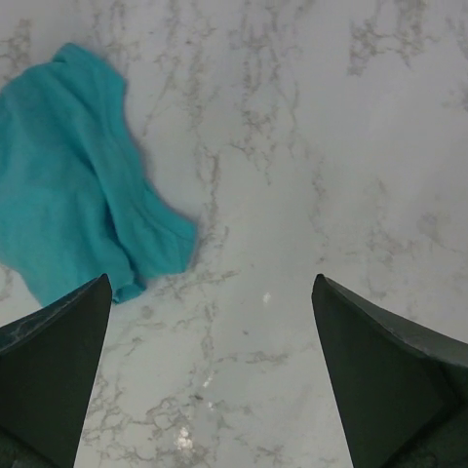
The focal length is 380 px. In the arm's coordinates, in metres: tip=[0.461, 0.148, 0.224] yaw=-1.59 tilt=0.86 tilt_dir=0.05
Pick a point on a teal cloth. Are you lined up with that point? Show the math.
Teal cloth: at (37, 173)
Going straight down, the gripper lands at: (229, 254)
Gap right in the picture ≈ -0.152 m
Gap up in the picture ≈ 0.070 m
Picture right, in the arm's axes = (cos(yaw), sin(yaw)) = (cos(-1.59), sin(-1.59)) = (-0.019, -1.000)
Picture up, in the arm's axes = (-sin(yaw), cos(yaw)) = (1.000, -0.019)
Move = gap right * picture right + gap up * picture up = -0.152 * (-0.019, -1.000) + 0.070 * (1.000, -0.019) = (0.073, 0.151) m
Goal = tip + move = (0.461, 0.148) + (0.073, 0.151) = (0.534, 0.299) m
Distance to move = sqrt(0.073^2 + 0.151^2) = 0.168 m
Lined up (within 0.02 m)? 0.168 >= 0.02, so no
